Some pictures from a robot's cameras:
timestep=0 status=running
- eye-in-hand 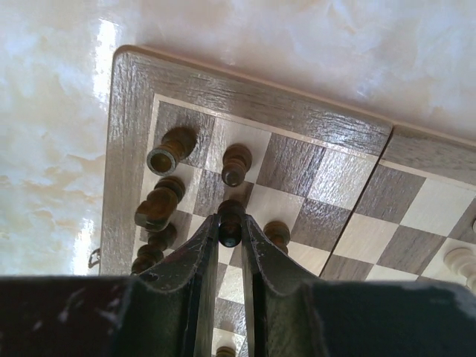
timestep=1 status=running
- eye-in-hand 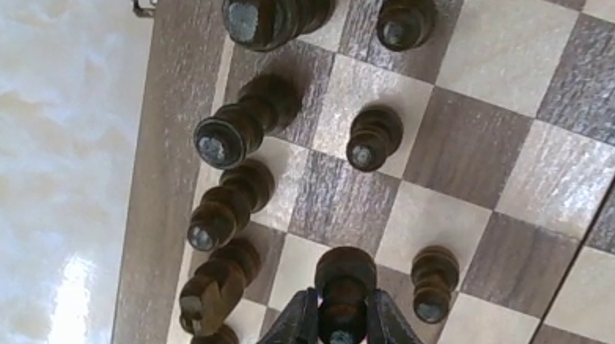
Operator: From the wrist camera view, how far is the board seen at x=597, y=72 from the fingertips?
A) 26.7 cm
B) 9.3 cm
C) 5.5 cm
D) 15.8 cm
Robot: B
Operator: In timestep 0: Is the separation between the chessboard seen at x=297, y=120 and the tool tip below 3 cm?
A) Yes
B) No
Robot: B
